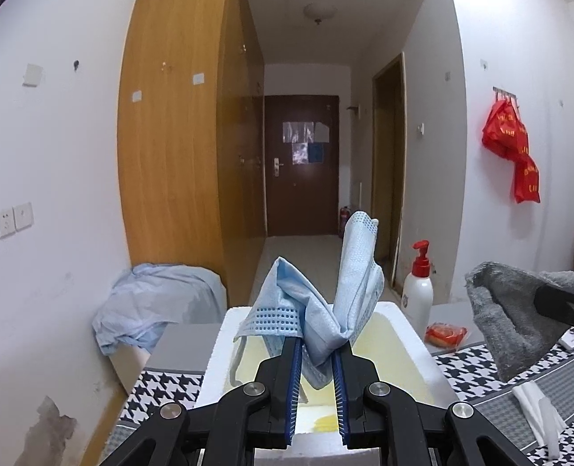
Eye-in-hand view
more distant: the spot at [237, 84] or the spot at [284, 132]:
The spot at [284, 132].
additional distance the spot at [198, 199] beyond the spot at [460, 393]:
1.047 meters.
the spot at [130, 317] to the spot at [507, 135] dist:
1.982 meters.
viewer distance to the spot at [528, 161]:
1.059 meters.
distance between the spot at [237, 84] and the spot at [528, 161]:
1.897 meters.
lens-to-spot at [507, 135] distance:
0.995 meters.
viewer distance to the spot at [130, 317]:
0.991 meters.
